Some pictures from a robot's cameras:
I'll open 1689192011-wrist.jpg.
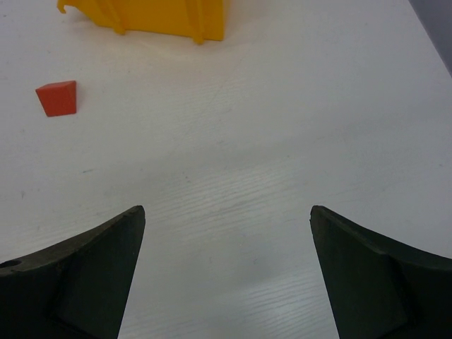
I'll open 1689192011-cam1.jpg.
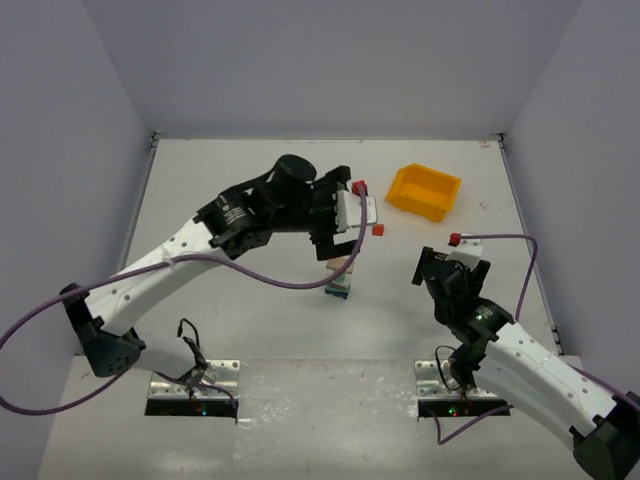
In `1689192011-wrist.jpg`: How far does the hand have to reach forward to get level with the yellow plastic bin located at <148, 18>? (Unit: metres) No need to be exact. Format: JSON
{"value_m": 0.23}

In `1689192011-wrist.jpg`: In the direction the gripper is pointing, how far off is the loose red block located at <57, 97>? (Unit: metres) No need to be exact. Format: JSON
{"value_m": 0.15}

